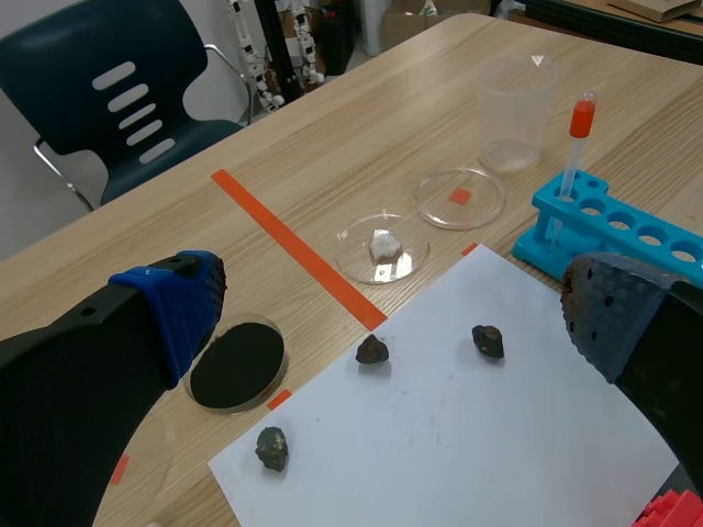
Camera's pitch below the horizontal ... 48 deg
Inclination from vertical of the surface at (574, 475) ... 90 deg
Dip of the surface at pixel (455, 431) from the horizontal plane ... 0 deg
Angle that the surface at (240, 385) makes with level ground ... 1 deg
